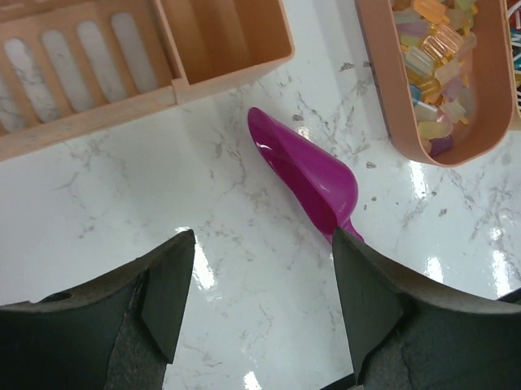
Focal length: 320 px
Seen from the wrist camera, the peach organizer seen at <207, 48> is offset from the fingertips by 0.04m left.
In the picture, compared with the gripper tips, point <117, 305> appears lower.
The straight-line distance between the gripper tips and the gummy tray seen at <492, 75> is 0.28m.
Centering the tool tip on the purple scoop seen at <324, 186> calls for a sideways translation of 0.05m right.
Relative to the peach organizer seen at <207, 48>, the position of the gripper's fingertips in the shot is lower.
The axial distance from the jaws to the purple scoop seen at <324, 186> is 0.08m.
